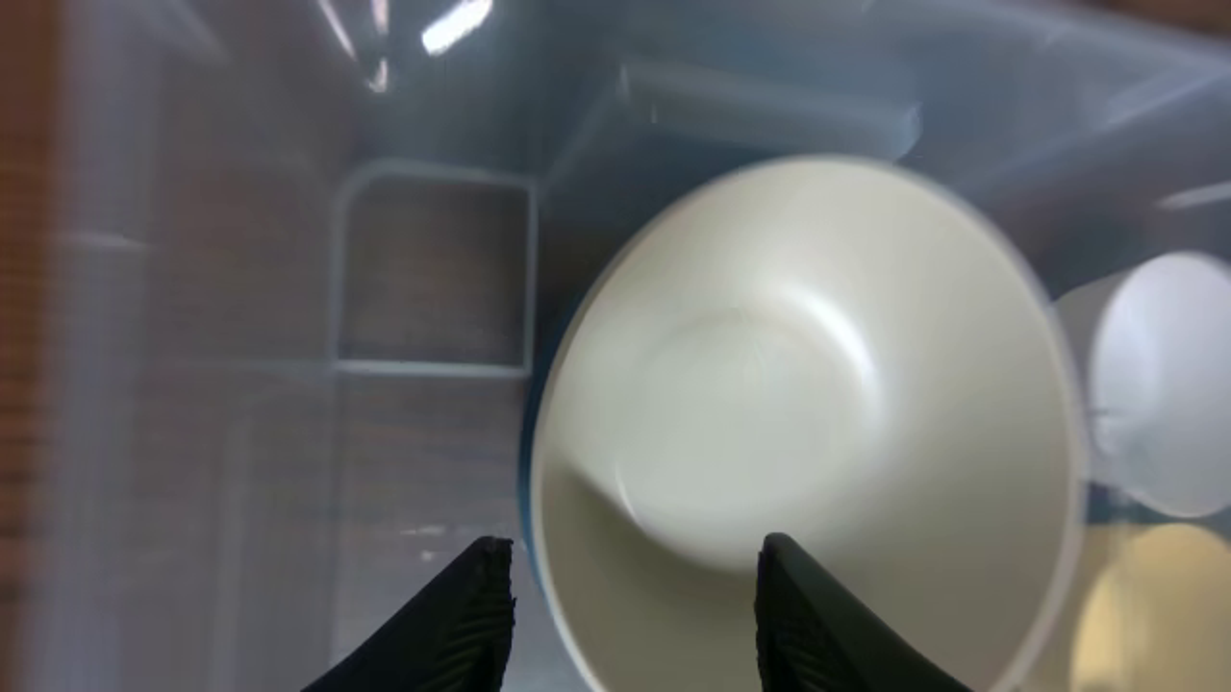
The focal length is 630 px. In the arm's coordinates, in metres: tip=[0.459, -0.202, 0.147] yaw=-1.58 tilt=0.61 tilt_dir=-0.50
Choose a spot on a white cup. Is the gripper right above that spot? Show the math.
White cup: at (1143, 318)
Going straight down, the gripper lands at: (541, 504)
Gap right in the image ≈ 0.278 m
Gap up in the image ≈ 0.064 m
Image right, in the arm's axes = (cos(yaw), sin(yaw)) = (cos(-1.58), sin(-1.58)) = (-0.009, -1.000)
Image up, in the arm's axes = (-sin(yaw), cos(yaw)) = (1.000, -0.009)
Move = gap right * image right + gap up * image up = 0.278 * (-0.009, -1.000) + 0.064 * (1.000, -0.009) = (0.061, -0.279) m
New position = tip + move = (0.459, -0.202) + (0.061, -0.279) = (0.520, -0.481) m
Distance to move = sqrt(0.061^2 + (-0.279)^2) = 0.286 m
Lined up (within 0.02 m)? 0.286 >= 0.02, so no
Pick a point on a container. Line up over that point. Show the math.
Container: at (366, 173)
Going straight down, the gripper lands at: (541, 504)
Gap right in the image ≈ -0.049 m
Gap up in the image ≈ 0.106 m
Image right, in the arm's axes = (cos(yaw), sin(yaw)) = (cos(-1.58), sin(-1.58)) = (-0.009, -1.000)
Image up, in the arm's axes = (-sin(yaw), cos(yaw)) = (1.000, -0.009)
Move = gap right * image right + gap up * image up = -0.049 * (-0.009, -1.000) + 0.106 * (1.000, -0.009) = (0.106, 0.048) m
New position = tip + move = (0.459, -0.202) + (0.106, 0.048) = (0.565, -0.154) m
Distance to move = sqrt(0.106^2 + 0.048^2) = 0.116 m
Lined up already (within 0.02 m)? 0.116 >= 0.02, so no
